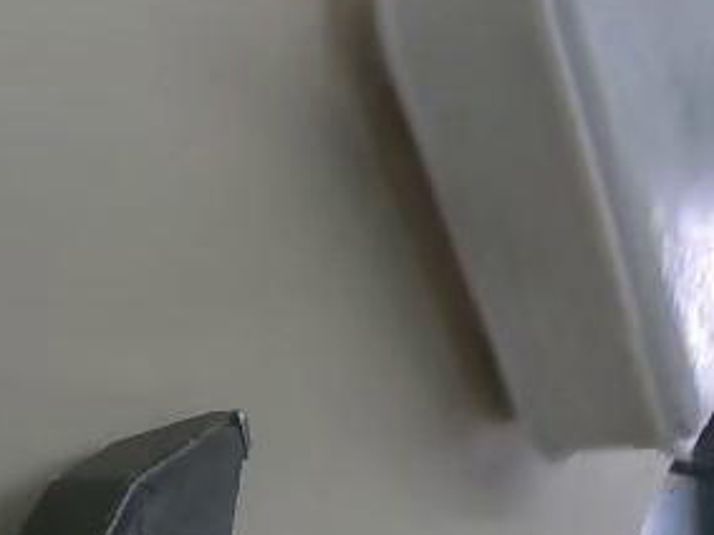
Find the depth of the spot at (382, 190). The picture puts the spot at (382, 190) at a depth of 13.5 cm.
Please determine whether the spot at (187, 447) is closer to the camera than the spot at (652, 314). yep
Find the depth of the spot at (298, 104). Looking through the camera, the spot at (298, 104) is about 12.3 cm away.
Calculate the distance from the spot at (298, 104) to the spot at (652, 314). The spot at (652, 314) lies at a distance from the spot at (298, 104) of about 5.5 cm.
